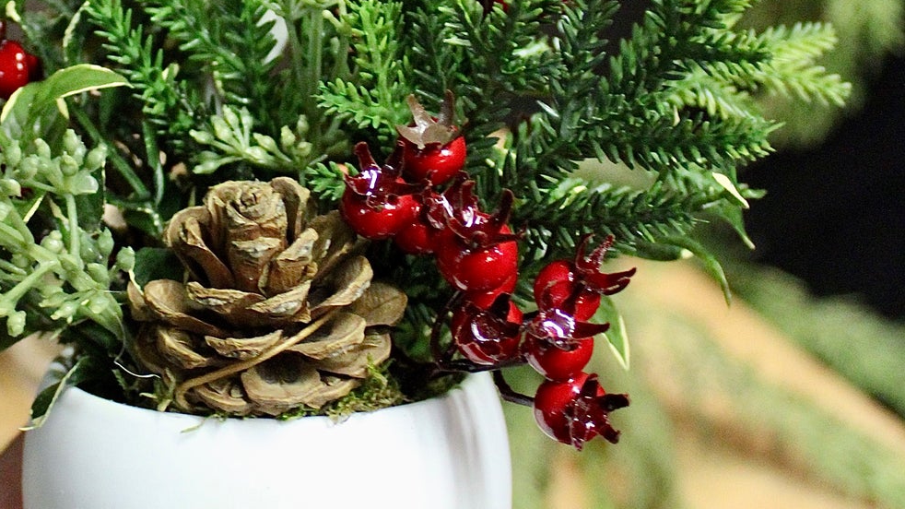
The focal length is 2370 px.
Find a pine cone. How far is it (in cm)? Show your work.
Position in the image: (262, 306)
Endpoints: (136, 319), (401, 293)
Size in pixels = √((401 − 136)² + (319 − 293)²) = 266 px
Actual size ≈ 4.4 cm
Distance from the camera = focal length × actual size / size in pixels = 2370 × 4.4 / 266 = 39.2 cm
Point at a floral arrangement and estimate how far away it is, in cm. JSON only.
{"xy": [260, 88], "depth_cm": 41.3}
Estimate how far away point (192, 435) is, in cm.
39.3
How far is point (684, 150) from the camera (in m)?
0.39
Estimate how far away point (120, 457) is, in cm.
39.6
